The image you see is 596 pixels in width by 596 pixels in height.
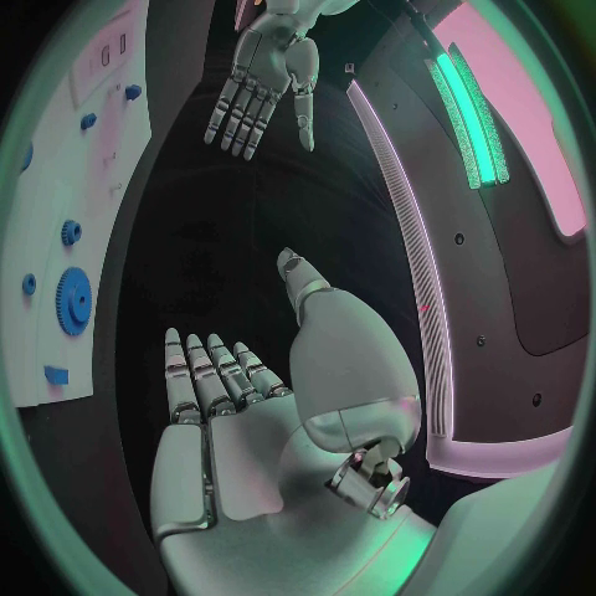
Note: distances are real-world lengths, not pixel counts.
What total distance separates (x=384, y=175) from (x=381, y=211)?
1.744ft

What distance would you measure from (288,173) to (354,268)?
538 millimetres

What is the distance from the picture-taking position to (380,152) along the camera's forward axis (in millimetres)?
1344

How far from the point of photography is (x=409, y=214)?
1.157 metres

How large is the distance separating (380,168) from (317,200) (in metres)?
1.116

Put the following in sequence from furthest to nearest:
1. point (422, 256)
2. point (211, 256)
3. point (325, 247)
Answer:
1. point (422, 256)
2. point (325, 247)
3. point (211, 256)

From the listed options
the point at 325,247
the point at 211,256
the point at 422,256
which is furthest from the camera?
the point at 422,256

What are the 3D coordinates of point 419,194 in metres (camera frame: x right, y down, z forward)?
(1.041, -0.689, 1.059)

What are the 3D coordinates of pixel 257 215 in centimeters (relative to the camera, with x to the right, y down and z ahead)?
(-14.9, -27.6, 65.9)

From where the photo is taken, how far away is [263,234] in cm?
65.3

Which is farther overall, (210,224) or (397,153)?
(397,153)

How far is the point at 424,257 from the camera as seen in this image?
106.6 centimetres

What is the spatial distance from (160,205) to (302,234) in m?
0.602

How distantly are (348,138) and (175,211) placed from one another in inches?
59.29

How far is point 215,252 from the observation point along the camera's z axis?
0.553 metres

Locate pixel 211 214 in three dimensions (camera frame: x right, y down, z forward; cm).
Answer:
(-31.6, -25.9, 57.2)

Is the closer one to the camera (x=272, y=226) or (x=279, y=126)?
(x=272, y=226)

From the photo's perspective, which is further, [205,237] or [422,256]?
[422,256]

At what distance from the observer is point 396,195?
124.9 centimetres

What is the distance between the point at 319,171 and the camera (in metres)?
0.916

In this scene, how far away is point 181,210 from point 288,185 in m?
0.511

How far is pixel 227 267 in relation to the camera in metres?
0.561

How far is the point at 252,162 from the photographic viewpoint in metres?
0.713
